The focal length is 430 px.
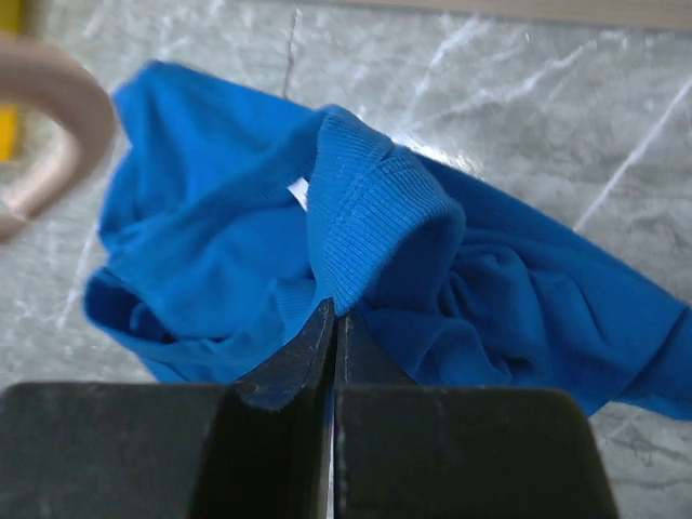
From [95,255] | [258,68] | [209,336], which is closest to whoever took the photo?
[209,336]

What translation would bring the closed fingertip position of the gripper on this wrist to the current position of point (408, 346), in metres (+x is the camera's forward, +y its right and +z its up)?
(0.005, 0.025, -0.014)

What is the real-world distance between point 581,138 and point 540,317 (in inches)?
3.43

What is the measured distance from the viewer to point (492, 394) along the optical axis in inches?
1.31

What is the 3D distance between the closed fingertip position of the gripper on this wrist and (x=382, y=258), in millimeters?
32

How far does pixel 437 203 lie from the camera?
12.7 cm

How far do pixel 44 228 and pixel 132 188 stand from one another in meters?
0.145

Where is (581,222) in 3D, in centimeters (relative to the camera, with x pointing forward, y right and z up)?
(20.1, 10.8, 1.7)

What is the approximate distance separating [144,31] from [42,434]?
0.350 meters

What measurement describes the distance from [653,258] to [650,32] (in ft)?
0.327

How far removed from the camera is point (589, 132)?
197 mm

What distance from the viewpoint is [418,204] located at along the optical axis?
0.410 ft

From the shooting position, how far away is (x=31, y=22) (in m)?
0.355

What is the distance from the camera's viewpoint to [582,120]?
0.650 feet

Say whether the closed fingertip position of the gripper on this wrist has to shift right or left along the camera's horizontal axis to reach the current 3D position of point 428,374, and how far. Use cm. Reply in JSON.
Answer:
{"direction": "right", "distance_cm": 3.6}

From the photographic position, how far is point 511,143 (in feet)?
0.693

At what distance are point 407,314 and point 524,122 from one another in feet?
0.390

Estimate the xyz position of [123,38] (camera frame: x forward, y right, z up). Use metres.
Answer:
(0.314, -0.172, 0.164)

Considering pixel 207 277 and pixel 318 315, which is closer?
pixel 318 315

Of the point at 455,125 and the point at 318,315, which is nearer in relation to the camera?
the point at 318,315

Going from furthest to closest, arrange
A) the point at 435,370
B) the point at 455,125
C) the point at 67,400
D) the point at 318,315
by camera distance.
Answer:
the point at 455,125 > the point at 435,370 > the point at 318,315 > the point at 67,400

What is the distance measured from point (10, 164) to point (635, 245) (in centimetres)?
48.8

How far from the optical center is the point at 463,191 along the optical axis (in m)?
0.211

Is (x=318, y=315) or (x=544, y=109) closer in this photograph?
(x=318, y=315)

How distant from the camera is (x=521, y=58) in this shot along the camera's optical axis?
20.6cm

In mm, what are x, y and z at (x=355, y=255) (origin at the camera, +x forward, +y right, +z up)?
(129, 0, 0)

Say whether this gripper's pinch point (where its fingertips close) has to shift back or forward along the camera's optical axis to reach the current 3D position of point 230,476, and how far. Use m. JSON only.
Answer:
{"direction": "back", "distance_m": 0.112}
